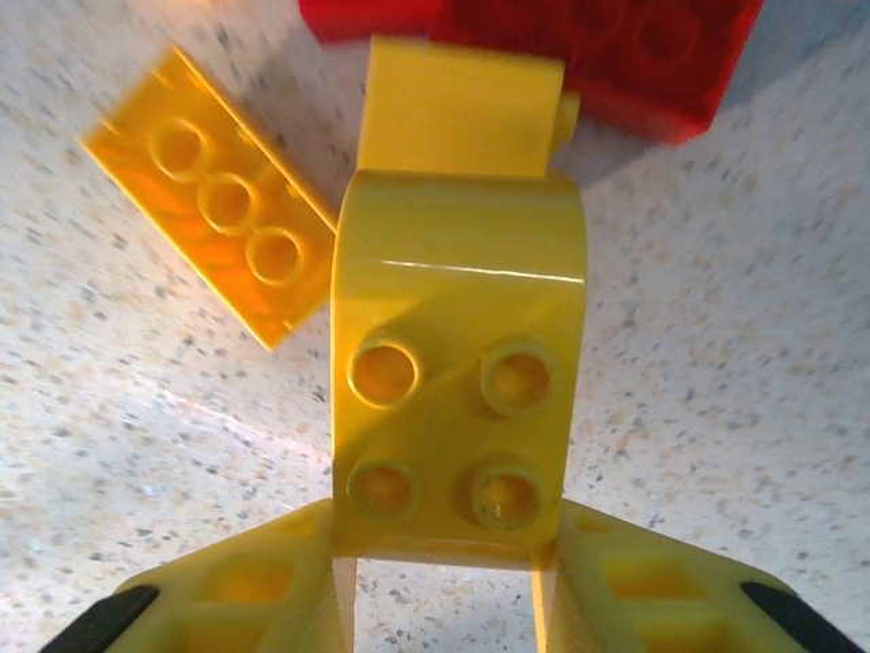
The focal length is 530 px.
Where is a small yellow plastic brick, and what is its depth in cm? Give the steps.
Location: (239, 214)
Edge pixels: (132, 94), (321, 302)
Size in the image = √((321 - 132)² + (302 - 94)²) = 281 px
Actual size ≈ 6.2 cm
Depth = focal length · actual size / size in the image = 530 · 6.2 / 281 = 11.7 cm
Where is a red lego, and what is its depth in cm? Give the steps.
Location: (412, 21)
Edge pixels: (305, 21), (435, 21)
Size in the image = 435 - 305 = 130 px
Actual size ≈ 3.0 cm
Depth = focal length · actual size / size in the image = 530 · 3.0 / 130 = 12.2 cm
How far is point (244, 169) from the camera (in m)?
0.12
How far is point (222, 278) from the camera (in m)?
0.12
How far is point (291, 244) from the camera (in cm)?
12.3
